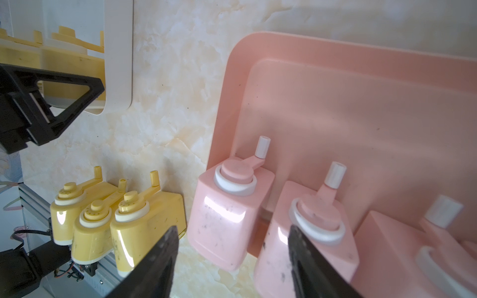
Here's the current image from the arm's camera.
In this picture, how far from the camera is the pink plastic tray near (x=361, y=64)? Measure in centimeters. Just the number.
Answer:
12.8
What's the planar correction from the current tool axis to the pink plastic tray near (x=361, y=64)? Measure in centimeters. Just the number. Count left and down as positive.
Answer:
[-9.8, -8.1]
